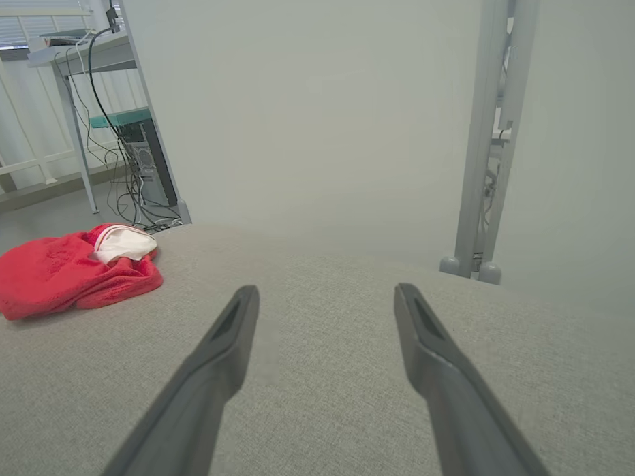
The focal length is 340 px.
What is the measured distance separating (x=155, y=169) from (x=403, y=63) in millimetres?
1567

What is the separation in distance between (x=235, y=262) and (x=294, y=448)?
30.1cm

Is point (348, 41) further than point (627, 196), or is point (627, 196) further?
point (348, 41)

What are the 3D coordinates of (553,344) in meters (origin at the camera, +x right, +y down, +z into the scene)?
(0.209, 0.095, 0.285)

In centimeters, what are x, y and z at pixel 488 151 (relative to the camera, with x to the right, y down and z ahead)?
(29.6, -14.9, 58.8)

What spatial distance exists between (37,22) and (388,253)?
2.78 meters

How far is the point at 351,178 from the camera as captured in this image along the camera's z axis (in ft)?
2.51

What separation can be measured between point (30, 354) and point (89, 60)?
1.19 meters

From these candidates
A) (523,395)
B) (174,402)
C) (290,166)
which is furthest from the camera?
(290,166)

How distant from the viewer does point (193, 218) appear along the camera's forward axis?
1247 mm

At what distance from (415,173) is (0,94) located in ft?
9.04

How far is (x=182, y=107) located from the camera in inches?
40.20

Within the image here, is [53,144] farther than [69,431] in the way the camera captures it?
Yes

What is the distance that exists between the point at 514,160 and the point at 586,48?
0.17 m

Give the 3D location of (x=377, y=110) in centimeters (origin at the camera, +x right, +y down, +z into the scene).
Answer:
(11.4, -24.5, 66.9)

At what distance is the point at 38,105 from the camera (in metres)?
2.31

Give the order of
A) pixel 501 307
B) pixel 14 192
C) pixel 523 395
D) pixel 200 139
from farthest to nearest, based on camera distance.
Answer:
1. pixel 14 192
2. pixel 200 139
3. pixel 501 307
4. pixel 523 395

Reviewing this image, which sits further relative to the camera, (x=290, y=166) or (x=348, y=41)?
(x=290, y=166)

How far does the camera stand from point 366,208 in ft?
2.54

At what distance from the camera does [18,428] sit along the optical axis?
26.1 cm

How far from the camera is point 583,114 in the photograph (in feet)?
1.60

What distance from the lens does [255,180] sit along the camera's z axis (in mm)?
958

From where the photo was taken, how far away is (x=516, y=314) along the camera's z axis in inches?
13.01
